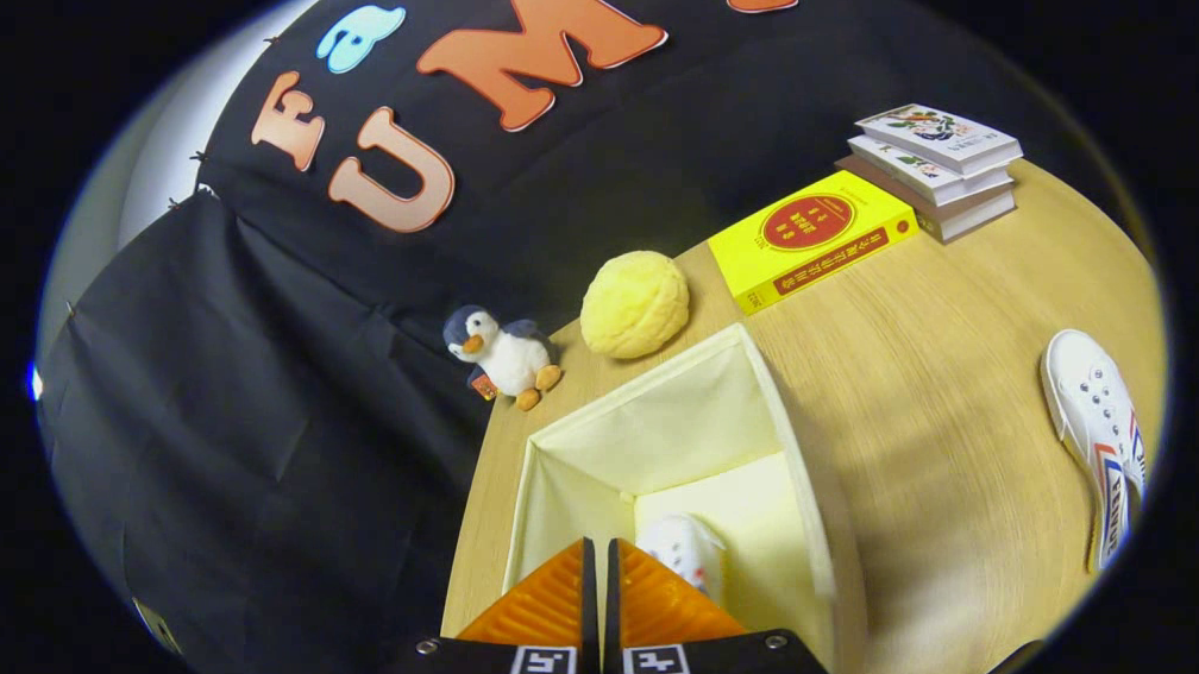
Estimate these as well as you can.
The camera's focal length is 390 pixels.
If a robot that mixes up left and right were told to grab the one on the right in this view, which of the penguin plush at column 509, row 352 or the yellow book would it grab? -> the penguin plush
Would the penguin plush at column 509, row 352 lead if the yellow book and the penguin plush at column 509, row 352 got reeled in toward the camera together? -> no
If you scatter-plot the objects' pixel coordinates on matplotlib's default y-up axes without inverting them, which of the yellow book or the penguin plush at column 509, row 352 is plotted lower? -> the yellow book
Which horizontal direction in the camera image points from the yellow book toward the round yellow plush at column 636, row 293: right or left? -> left
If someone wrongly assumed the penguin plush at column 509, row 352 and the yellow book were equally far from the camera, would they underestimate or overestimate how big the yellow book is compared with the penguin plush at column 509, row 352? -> overestimate
